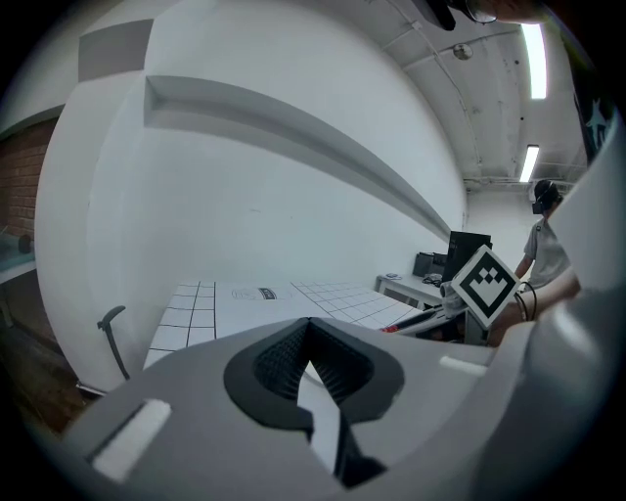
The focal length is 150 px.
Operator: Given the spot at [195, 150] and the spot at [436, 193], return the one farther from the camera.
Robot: spot at [436, 193]
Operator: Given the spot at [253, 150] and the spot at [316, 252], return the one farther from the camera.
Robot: spot at [316, 252]
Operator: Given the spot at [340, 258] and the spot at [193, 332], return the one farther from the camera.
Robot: spot at [340, 258]
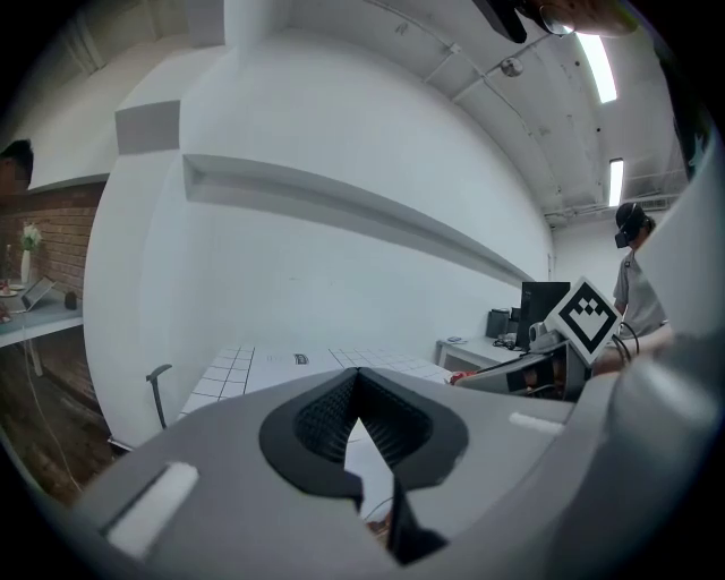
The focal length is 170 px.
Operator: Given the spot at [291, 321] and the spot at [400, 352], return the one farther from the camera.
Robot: spot at [400, 352]
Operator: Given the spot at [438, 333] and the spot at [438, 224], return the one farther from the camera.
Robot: spot at [438, 333]
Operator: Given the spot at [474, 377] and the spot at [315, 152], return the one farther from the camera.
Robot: spot at [315, 152]
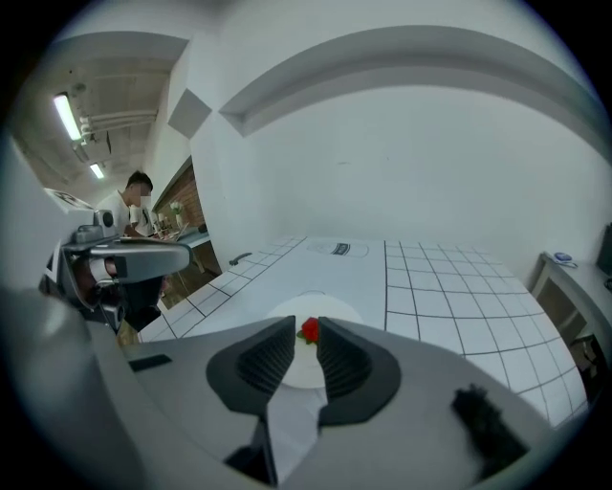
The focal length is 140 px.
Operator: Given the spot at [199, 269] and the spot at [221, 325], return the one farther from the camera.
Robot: spot at [199, 269]
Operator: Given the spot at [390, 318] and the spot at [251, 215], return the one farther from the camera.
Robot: spot at [251, 215]
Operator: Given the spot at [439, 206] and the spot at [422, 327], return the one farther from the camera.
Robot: spot at [439, 206]
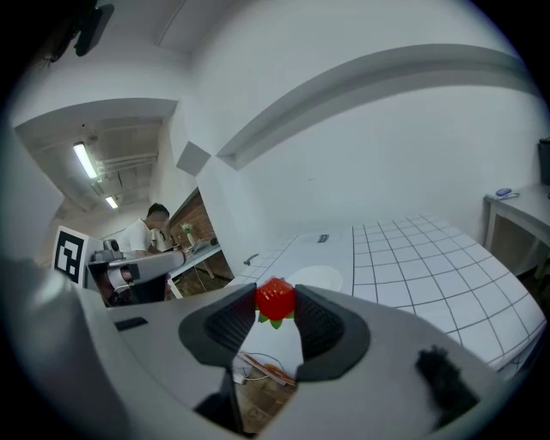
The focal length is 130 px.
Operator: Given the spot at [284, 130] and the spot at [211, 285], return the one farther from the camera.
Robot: spot at [211, 285]
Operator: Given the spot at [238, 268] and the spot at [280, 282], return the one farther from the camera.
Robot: spot at [238, 268]
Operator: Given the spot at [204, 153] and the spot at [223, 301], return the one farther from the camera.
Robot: spot at [204, 153]
